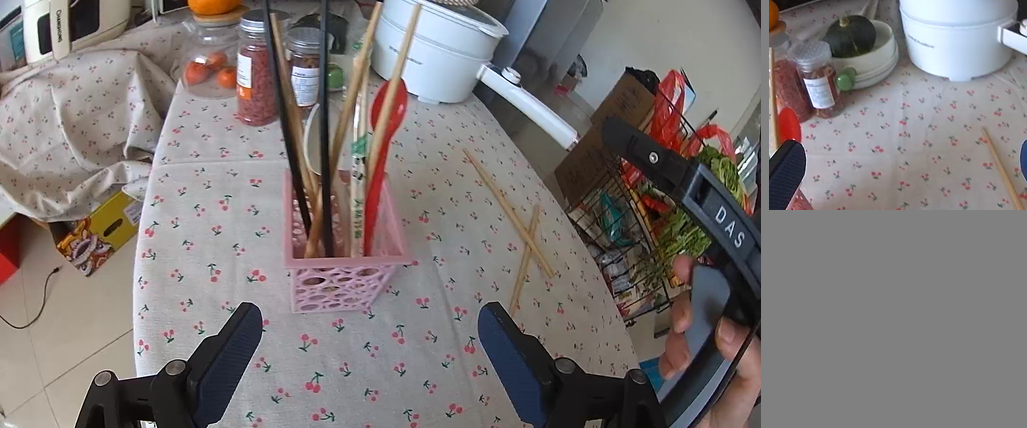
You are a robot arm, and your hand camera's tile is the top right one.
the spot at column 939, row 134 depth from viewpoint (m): 0.410
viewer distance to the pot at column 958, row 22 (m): 0.407
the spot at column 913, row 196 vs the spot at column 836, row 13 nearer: spot at column 913, row 196
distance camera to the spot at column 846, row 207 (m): 0.333
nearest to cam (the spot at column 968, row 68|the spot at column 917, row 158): spot at column 917, row 158
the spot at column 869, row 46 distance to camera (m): 0.498
